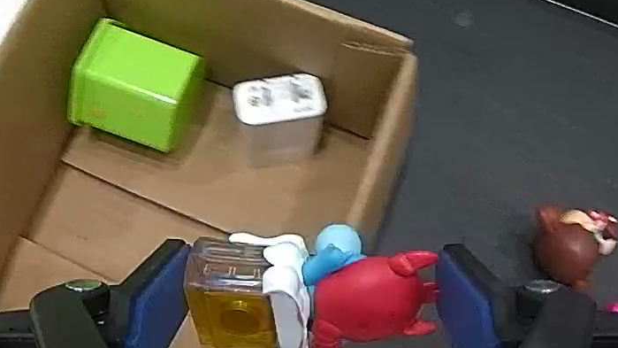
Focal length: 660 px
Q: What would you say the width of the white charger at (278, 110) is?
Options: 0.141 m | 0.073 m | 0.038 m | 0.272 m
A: 0.038 m
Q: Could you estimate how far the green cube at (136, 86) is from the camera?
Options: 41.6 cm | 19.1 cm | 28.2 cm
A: 28.2 cm
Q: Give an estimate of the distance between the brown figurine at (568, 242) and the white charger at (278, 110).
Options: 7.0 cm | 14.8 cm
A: 14.8 cm
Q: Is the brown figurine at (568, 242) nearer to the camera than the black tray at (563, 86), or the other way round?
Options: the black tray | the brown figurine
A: the brown figurine
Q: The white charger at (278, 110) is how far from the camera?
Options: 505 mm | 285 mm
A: 285 mm
